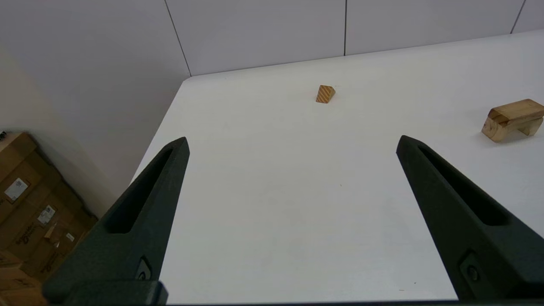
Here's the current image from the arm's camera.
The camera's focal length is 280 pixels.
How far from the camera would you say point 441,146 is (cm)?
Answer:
40.9 cm.
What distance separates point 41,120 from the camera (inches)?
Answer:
34.8 in.
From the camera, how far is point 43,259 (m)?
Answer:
0.965 m.
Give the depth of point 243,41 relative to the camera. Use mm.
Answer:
681 mm.
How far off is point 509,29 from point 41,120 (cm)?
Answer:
134.0 cm.
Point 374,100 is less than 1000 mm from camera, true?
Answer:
Yes.
